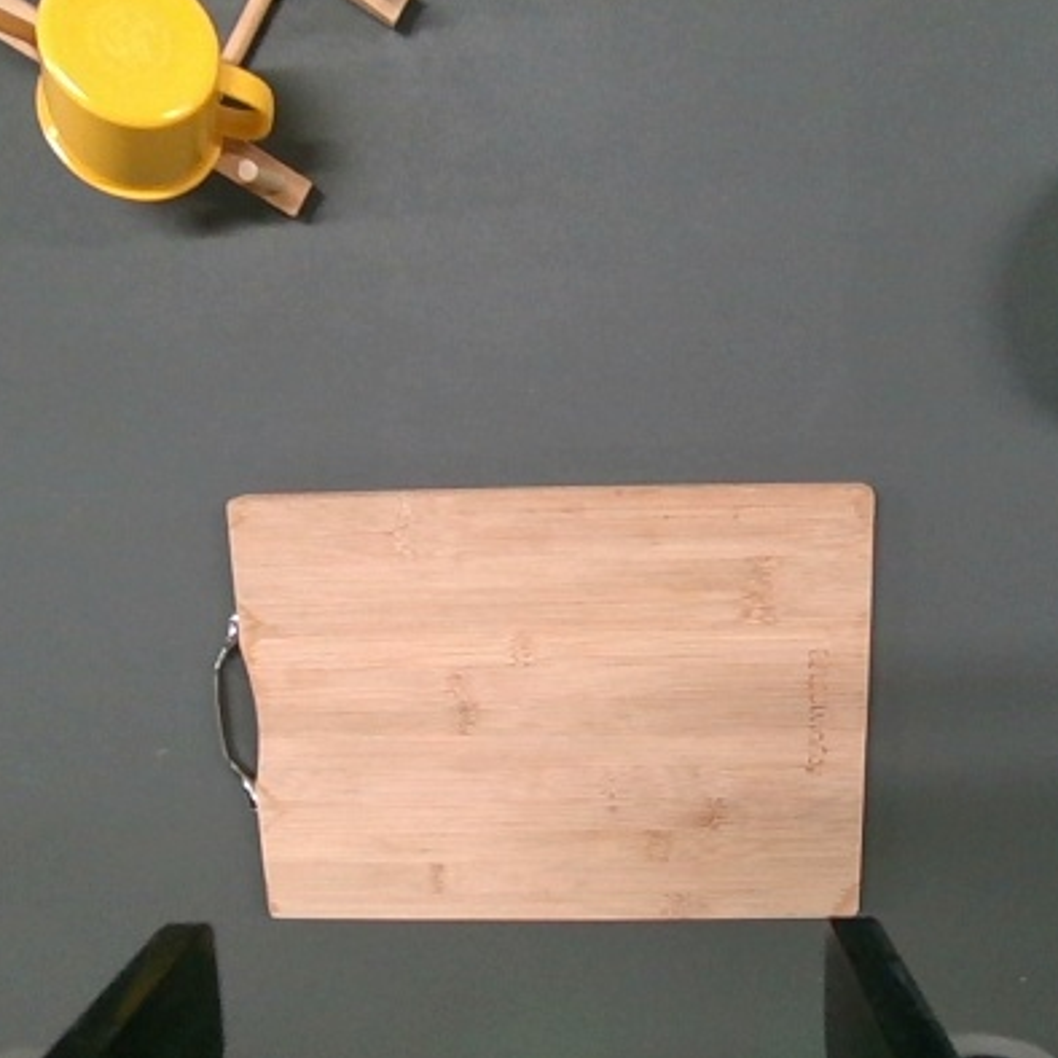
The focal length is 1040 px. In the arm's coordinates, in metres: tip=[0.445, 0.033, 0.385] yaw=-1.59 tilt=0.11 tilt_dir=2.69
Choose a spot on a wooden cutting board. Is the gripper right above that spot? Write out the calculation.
Wooden cutting board: at (543, 702)
Going straight down, the gripper lands at: (605, 574)
Offset right in the image ≈ -0.035 m
Offset up in the image ≈ -0.069 m
Image right, in the arm's axes = (cos(yaw), sin(yaw)) = (cos(-1.59), sin(-1.59)) = (-0.019, -1.000)
Image up, in the arm's axes = (-sin(yaw), cos(yaw)) = (1.000, -0.019)
Move = offset right × image right + offset up × image up = -0.035 × (-0.019, -1.000) + (-0.069) × (1.000, -0.019) = (-0.068, 0.036) m
New position = tip + move = (0.445, 0.033) + (-0.068, 0.036) = (0.377, 0.069) m
Length of the move = √((-0.068)² + 0.036²) = 0.077 m
Lined up (within 0.02 m)? 0.077 ≥ 0.02, so no
